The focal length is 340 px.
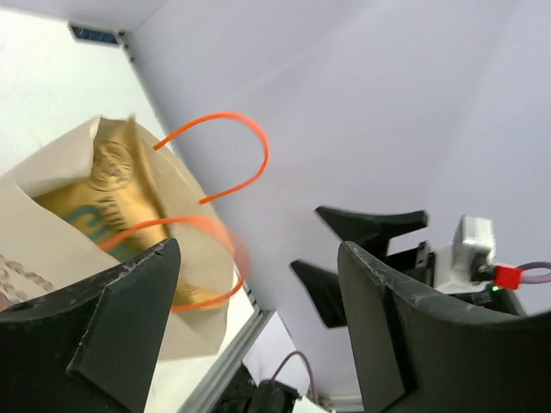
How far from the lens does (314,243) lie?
767 mm

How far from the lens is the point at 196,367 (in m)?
0.61

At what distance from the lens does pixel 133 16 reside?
711 mm

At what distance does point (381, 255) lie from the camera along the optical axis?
0.39 m

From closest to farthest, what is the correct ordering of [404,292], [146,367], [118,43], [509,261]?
[404,292] < [146,367] < [509,261] < [118,43]

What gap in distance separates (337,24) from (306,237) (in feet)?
1.41

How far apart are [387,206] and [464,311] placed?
2.082 feet

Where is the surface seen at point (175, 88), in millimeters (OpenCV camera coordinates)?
(-215, -278, 770)

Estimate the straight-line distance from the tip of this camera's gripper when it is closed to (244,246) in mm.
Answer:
692

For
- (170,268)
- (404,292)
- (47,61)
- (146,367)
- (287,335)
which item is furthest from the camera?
(287,335)

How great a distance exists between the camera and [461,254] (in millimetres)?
304

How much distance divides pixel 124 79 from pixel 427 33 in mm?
579

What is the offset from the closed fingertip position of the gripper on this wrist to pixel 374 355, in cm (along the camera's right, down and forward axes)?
(3.6, 2.6, -5.1)

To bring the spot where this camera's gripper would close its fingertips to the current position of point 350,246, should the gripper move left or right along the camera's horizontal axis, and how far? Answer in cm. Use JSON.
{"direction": "right", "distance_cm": 3.8}

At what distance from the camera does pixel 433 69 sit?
570mm

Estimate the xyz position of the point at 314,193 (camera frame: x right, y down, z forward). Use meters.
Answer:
(0.098, -0.036, 0.727)

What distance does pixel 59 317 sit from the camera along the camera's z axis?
2.67 inches

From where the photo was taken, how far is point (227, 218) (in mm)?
829

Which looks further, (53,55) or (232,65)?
(232,65)

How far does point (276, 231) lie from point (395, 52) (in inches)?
17.07

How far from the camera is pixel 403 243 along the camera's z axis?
2.229ft

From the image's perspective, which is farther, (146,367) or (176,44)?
(176,44)

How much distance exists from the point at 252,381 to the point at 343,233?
468 millimetres

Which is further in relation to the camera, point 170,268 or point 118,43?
point 118,43

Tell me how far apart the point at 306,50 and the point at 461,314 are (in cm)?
66.1

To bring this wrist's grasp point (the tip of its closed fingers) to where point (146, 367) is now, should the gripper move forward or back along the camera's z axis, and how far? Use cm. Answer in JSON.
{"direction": "back", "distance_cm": 3.6}

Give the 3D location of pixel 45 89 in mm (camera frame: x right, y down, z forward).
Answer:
(-360, -193, 538)
